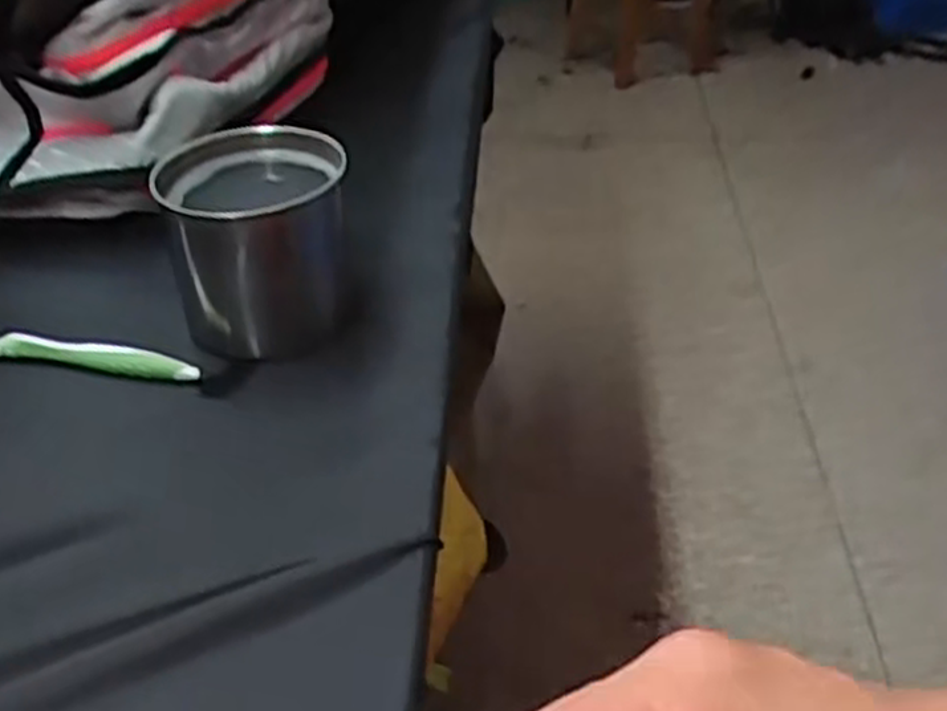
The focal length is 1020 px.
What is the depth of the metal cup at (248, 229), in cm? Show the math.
Opposite edges: (253, 126), (253, 360)
Physical size ~ 13.3 cm
Size in pixels = 360 - 126 = 234 px
Depth = focal length * physical size / size in pixels = 1020 * 13.3 / 234 = 58.0 cm
